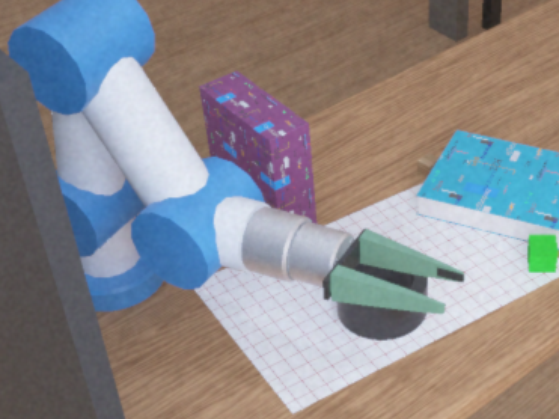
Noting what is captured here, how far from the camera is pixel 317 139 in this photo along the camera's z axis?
1574 millimetres

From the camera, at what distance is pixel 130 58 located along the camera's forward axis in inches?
44.53

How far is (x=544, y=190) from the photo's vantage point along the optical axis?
1386 millimetres

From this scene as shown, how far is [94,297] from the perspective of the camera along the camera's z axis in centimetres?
130.8

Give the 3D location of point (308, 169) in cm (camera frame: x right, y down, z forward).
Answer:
(3.5, -4.8, 129.8)

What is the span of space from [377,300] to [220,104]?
14.86 inches

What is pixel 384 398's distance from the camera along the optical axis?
3.860 feet

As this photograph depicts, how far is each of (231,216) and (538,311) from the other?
0.407 m

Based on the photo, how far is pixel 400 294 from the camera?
3.385 ft

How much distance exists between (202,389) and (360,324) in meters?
0.195

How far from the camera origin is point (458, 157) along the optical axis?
1457 millimetres

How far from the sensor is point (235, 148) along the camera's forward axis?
1.327 m

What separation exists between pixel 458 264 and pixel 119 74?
492mm

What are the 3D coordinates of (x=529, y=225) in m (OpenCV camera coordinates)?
(0.320, 0.020, 1.342)

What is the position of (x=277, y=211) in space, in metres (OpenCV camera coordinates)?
(-0.001, 0.002, 1.116)

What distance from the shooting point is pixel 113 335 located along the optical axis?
1294mm
